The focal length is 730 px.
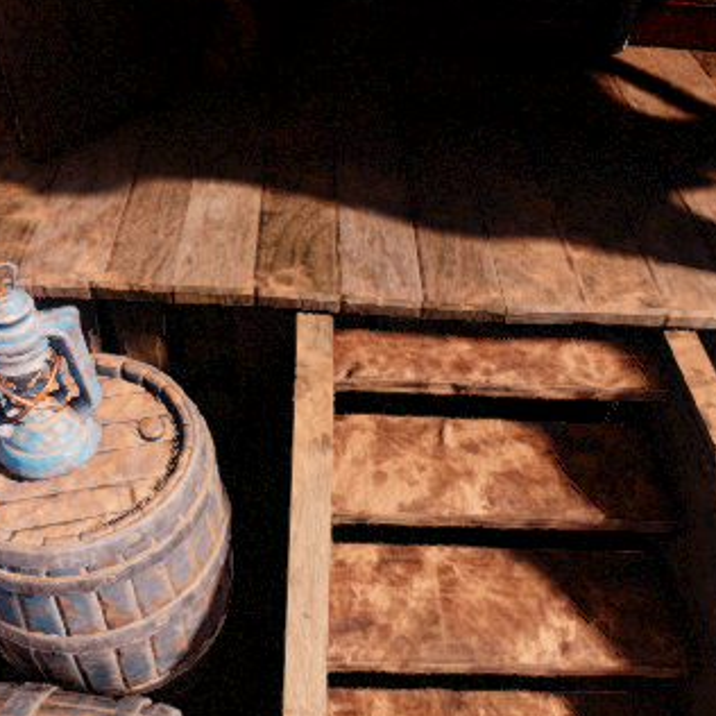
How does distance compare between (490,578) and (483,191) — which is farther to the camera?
(483,191)

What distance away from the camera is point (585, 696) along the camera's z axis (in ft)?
6.75

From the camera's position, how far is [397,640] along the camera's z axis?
196 cm

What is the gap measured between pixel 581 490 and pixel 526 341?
19.7 inches

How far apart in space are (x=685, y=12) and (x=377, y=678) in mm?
3317

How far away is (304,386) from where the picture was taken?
2010 millimetres

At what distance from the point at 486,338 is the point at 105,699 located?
4.96ft

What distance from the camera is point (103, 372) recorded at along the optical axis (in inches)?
74.0

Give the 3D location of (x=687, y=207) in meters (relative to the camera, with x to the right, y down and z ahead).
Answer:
(1.18, -0.53, 2.70)

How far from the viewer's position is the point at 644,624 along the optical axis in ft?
6.79

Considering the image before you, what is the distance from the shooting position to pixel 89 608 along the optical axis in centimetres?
160

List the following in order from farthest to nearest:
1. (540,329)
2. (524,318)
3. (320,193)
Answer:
1. (320,193)
2. (540,329)
3. (524,318)

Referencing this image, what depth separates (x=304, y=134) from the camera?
283 cm

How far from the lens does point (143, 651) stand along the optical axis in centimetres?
178

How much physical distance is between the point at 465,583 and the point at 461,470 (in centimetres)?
33

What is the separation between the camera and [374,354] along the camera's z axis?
2237 millimetres

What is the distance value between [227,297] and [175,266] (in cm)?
20

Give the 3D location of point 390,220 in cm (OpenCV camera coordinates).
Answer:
(11, -45, 250)

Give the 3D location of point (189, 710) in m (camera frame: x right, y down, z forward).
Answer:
(-0.53, 1.11, 2.17)

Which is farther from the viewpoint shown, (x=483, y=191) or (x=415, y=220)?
(x=483, y=191)

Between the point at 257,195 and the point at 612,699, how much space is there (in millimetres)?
1932

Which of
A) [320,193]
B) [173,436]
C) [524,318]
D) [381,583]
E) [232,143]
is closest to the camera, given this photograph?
[173,436]

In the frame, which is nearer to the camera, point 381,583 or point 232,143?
point 381,583
